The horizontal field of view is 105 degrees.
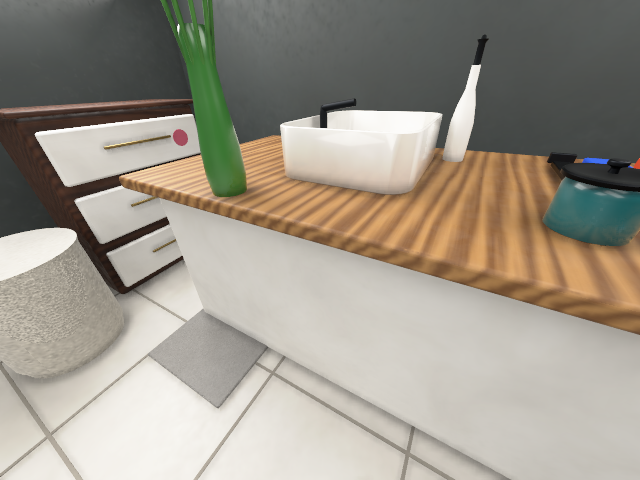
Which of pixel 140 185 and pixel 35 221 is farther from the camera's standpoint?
pixel 35 221

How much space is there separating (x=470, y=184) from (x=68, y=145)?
1.710 metres

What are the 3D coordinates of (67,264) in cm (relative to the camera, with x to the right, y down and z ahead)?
(-106.8, 10.4, 104.5)

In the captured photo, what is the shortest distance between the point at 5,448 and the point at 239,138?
2093 mm

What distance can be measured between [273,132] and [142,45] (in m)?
1.090

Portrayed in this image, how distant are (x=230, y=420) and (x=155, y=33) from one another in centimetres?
255.7

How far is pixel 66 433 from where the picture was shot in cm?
94.9

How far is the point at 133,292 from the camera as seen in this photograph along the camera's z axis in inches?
62.92

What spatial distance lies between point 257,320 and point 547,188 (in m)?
1.173

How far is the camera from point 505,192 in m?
0.714

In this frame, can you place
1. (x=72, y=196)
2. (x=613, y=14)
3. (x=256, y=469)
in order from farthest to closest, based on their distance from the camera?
(x=72, y=196)
(x=613, y=14)
(x=256, y=469)

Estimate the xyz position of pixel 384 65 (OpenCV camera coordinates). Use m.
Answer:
(0.356, -0.962, 1.362)

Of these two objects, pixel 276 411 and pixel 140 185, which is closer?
pixel 140 185

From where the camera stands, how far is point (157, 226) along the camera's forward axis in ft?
5.392

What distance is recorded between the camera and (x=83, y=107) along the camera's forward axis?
1189 millimetres

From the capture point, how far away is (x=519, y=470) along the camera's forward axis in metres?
0.759

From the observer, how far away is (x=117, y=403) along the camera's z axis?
3.395 feet

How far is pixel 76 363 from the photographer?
115.1 centimetres

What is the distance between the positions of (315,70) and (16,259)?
173.7 cm

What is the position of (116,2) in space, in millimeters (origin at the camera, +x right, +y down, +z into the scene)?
(-1327, -1549, 1611)

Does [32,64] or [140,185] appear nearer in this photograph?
[140,185]

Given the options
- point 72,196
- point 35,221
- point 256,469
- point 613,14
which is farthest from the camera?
point 35,221

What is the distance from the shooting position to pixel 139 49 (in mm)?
1776
